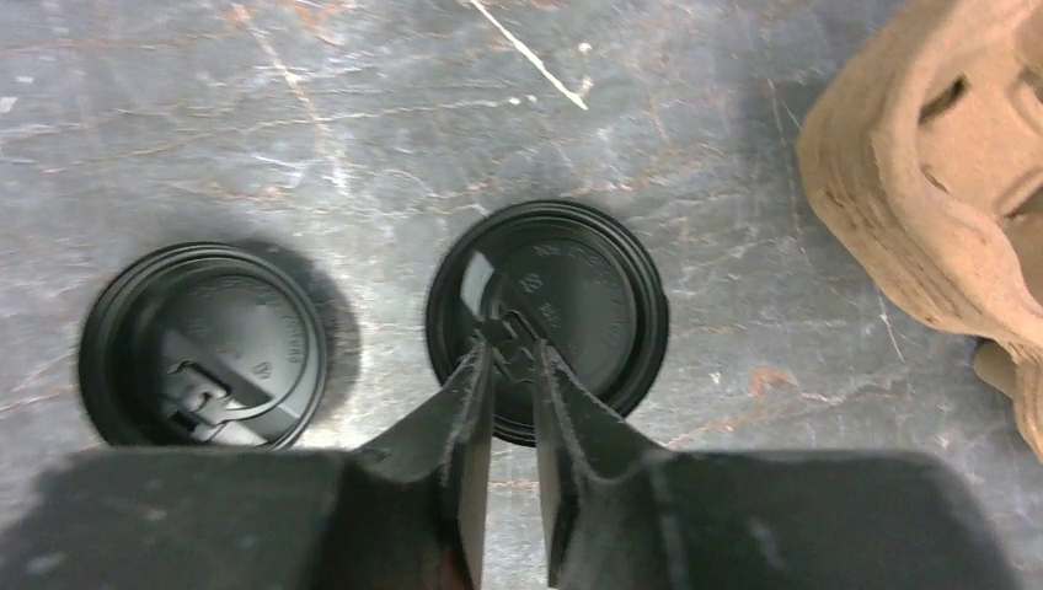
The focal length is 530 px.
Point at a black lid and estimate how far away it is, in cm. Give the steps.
Pixel: (590, 295)
Opposite edges: (433, 279), (668, 321)
Size in pixels = √((668 - 433)² + (321 - 279)²) = 239 px
Actual size ≈ 9.1 cm
Depth = focal length × actual size / size in pixels = 530 × 9.1 / 239 = 20.2 cm
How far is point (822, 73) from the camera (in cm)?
21.1
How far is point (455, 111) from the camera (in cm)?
21.2
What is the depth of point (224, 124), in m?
0.21
